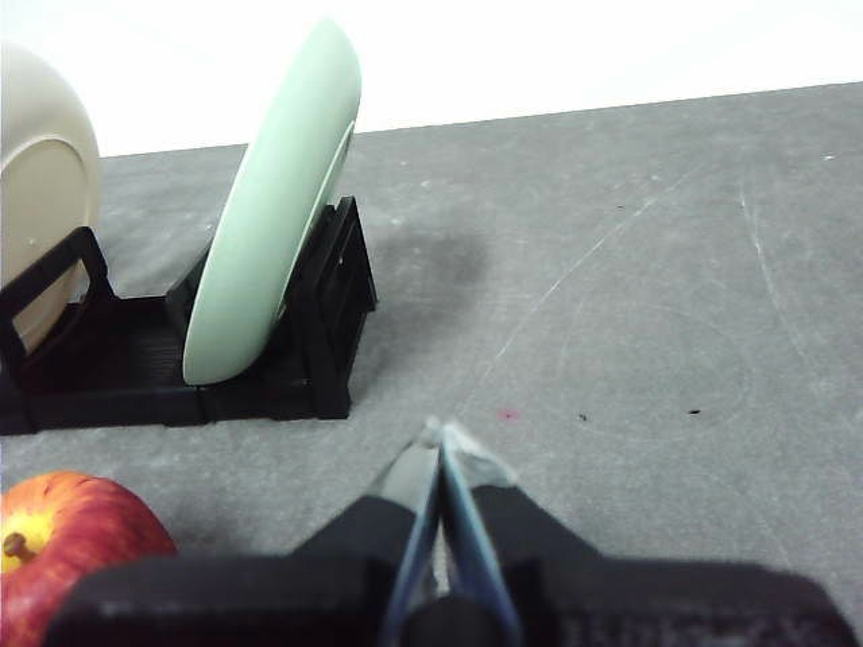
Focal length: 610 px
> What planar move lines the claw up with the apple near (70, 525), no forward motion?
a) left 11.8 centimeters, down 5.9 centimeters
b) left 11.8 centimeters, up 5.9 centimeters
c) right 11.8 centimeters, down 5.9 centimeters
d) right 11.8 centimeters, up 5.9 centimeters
a
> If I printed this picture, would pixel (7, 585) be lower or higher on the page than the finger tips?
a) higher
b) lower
b
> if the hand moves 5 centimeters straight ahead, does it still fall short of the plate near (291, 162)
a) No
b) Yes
b
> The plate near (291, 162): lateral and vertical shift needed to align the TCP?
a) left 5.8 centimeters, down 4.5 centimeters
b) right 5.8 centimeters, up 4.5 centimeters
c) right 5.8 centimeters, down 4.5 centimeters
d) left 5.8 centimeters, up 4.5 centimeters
d
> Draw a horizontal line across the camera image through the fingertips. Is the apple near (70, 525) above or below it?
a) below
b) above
a
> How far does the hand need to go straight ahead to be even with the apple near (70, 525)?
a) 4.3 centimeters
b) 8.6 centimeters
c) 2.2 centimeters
a
